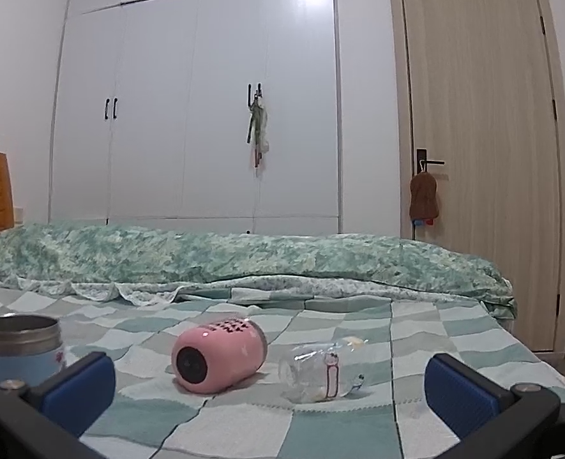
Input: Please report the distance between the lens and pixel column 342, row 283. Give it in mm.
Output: 1100 millimeters
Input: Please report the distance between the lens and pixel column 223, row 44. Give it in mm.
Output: 2460 millimeters
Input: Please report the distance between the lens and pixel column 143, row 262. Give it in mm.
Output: 1312 millimeters
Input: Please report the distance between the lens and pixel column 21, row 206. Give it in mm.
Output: 2386 millimeters
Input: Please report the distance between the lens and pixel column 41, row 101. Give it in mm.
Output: 2527 millimeters
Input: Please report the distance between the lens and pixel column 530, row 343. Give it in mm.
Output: 2151 millimeters
